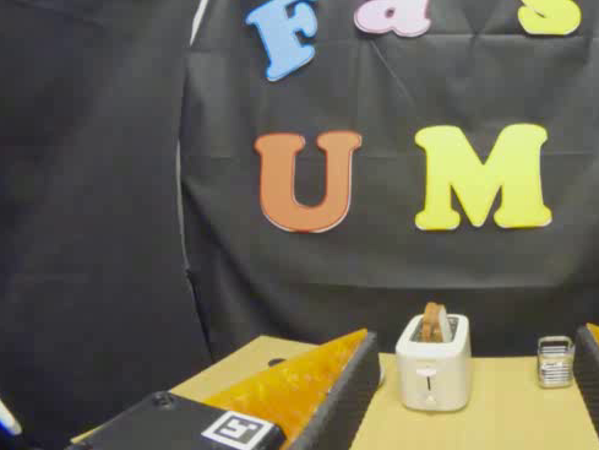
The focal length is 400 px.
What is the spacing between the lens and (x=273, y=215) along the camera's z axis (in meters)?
1.129

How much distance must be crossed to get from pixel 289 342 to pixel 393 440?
0.526 metres

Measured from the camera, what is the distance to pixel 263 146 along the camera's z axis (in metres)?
1.143

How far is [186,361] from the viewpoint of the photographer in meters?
1.174

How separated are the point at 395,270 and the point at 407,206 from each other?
185 millimetres

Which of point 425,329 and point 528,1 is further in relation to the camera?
point 528,1

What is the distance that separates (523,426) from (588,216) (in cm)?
58.7

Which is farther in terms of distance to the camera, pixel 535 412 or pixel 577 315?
pixel 577 315

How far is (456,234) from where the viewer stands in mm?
907

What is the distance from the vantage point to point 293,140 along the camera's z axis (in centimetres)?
110.1

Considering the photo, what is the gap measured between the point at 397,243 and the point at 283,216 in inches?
12.91

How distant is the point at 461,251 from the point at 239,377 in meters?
0.634

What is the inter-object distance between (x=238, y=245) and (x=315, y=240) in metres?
0.247

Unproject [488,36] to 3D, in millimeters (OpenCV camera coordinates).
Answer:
(453, -570, 852)

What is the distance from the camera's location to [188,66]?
4.014ft

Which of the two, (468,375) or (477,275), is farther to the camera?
(477,275)

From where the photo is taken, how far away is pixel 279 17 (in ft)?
3.725

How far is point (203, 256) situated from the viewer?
4.056 feet

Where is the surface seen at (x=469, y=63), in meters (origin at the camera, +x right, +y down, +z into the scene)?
(0.408, -0.478, 0.878)

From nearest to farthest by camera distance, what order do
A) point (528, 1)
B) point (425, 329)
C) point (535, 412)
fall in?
point (535, 412)
point (425, 329)
point (528, 1)

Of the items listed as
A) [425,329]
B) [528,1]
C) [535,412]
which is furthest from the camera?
[528,1]

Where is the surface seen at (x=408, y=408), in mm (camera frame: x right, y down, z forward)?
(161, 393, 659)

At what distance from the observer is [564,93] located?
77.8 cm
